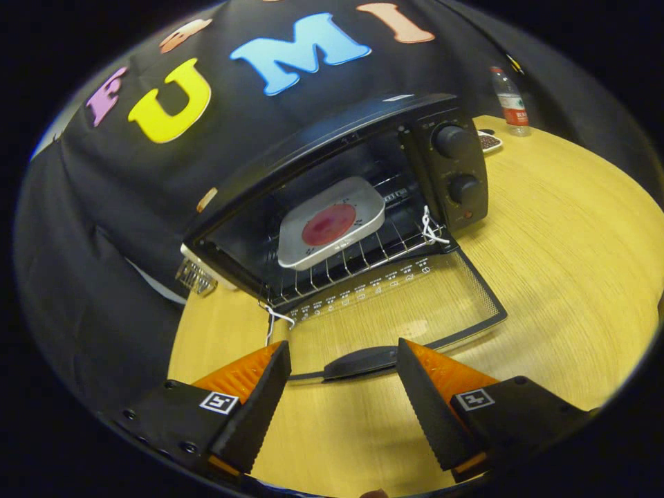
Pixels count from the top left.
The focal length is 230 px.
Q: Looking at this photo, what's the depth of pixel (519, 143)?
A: 0.296 m
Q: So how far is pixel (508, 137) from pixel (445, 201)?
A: 0.375 m
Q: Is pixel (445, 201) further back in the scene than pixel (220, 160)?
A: no
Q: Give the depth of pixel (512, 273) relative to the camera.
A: 0.181 m
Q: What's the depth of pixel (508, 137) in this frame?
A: 0.324 m
